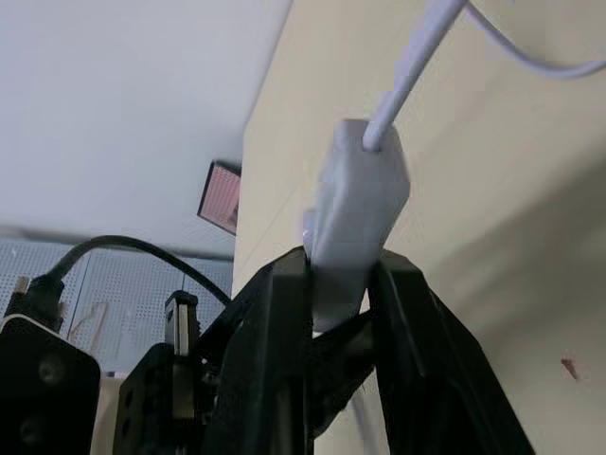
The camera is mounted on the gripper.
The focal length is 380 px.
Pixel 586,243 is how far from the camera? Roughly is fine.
approx. 12 cm
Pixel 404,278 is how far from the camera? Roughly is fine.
approx. 7 cm
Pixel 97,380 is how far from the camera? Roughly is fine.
approx. 13 cm
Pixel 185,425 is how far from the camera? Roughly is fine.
approx. 13 cm
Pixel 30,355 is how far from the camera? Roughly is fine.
approx. 11 cm
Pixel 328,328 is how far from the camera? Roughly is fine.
approx. 10 cm
